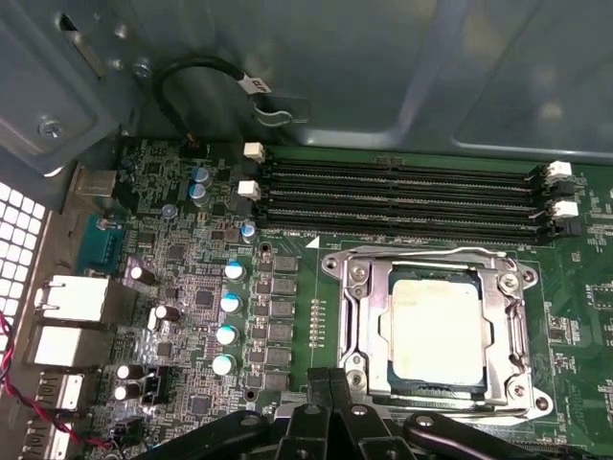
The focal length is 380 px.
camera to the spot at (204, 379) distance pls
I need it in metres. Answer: 0.165 m
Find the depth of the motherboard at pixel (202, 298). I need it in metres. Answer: 0.175 m
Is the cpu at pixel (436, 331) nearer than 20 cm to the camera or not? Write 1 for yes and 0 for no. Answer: 1
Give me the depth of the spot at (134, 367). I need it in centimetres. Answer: 15.9 cm
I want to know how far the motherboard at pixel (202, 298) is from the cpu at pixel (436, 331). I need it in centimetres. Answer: 10.6 cm
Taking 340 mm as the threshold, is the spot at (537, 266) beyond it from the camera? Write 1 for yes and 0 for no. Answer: 0
